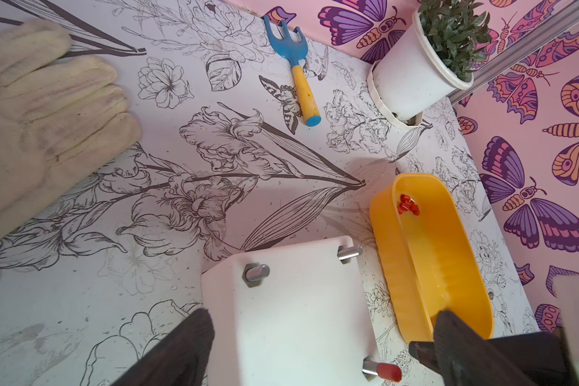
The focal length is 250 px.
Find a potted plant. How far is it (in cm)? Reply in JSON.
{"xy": [424, 68], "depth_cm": 43.9}
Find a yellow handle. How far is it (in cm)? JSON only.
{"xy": [308, 106], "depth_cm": 37.9}
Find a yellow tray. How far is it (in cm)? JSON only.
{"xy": [431, 273], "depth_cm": 44.0}
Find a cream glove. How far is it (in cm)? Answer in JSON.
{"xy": [57, 122], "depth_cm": 21.4}
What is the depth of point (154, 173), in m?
0.252
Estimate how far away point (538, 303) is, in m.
0.639
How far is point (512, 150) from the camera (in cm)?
68.9
